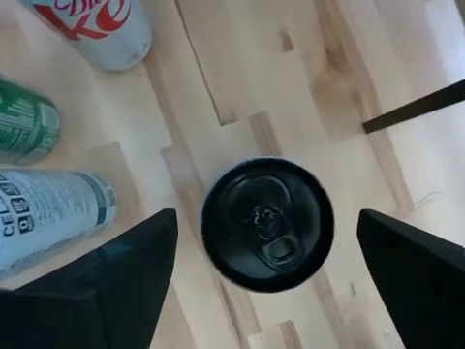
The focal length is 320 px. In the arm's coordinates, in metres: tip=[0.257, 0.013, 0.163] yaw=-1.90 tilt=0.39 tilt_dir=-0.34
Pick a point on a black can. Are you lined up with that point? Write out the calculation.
Black can: at (267, 225)
Where the gripper would land: (272, 219)
Offset right in the picture: about -0.002 m
Offset up in the picture: about -0.002 m
Picture right, in the arm's axes = (cos(yaw), sin(yaw)) = (cos(-1.90), sin(-1.90)) = (-0.323, -0.946)
Picture up, in the arm's axes = (-sin(yaw), cos(yaw)) = (0.946, -0.323)
Move = offset right * picture right + offset up * picture up = -0.002 * (-0.323, -0.946) + (-0.002) * (0.946, -0.323) = (-0.001, 0.003) m
Target = tip + move = (0.257, 0.013) + (-0.001, 0.003) = (0.256, 0.016) m
Length of the move = sqrt((-0.001)^2 + 0.003^2) = 0.003 m
Lined up (within 0.02 m)? 0.003 < 0.02, so yes
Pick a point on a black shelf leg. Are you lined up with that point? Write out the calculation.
Black shelf leg: at (462, 92)
Where the gripper would land: (272, 219)
Offset right in the picture: about 0.105 m
Offset up in the picture: about 0.062 m
Picture right, in the arm's axes = (cos(yaw), sin(yaw)) = (cos(-1.90), sin(-1.90)) = (-0.323, -0.946)
Picture up, in the arm's axes = (-sin(yaw), cos(yaw)) = (0.946, -0.323)
Move = offset right * picture right + offset up * picture up = 0.105 * (-0.323, -0.946) + 0.062 * (0.946, -0.323) = (0.025, -0.119) m
Target = tip + move = (0.257, 0.013) + (0.025, -0.119) = (0.282, -0.106) m
Length of the move = sqrt(0.025^2 + (-0.119)^2) = 0.122 m
Lined up (within 0.02 m)? 0.122 >= 0.02, so no
